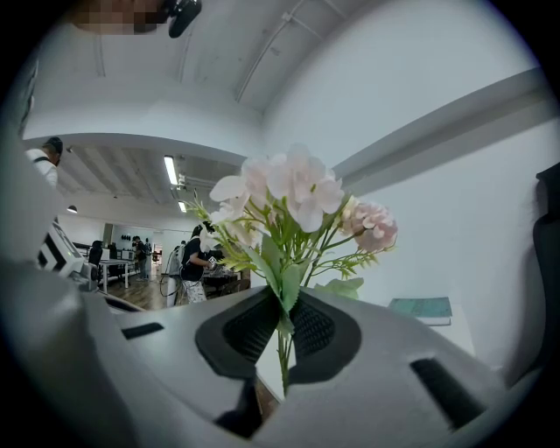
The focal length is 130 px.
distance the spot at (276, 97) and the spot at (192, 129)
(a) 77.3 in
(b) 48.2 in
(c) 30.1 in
(b)
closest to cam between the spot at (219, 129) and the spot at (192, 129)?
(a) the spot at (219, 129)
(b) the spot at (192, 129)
(b)
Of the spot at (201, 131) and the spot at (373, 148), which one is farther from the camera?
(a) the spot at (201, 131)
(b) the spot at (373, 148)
(a)
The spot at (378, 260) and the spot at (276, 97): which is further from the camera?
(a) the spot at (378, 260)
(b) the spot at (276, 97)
(b)
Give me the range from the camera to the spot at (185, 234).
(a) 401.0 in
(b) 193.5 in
(b)
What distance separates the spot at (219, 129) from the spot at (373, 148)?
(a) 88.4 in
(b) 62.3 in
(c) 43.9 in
(b)
